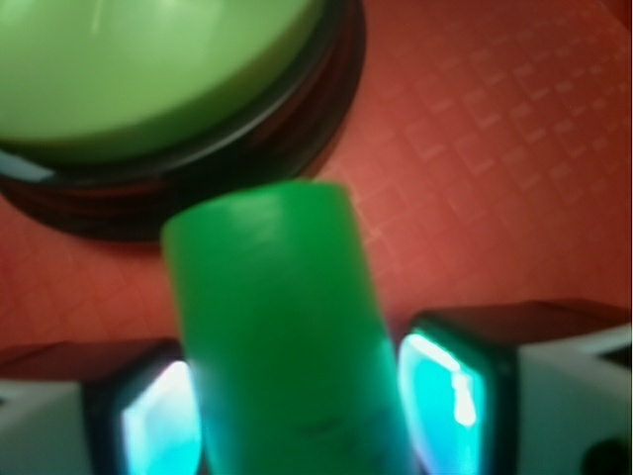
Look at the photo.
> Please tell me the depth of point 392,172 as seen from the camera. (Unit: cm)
8.3
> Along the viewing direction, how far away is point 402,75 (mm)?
87
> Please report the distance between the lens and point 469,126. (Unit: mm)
86
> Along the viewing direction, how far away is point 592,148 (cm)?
8.8
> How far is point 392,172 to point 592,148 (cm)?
6.3
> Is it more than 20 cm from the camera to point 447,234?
no
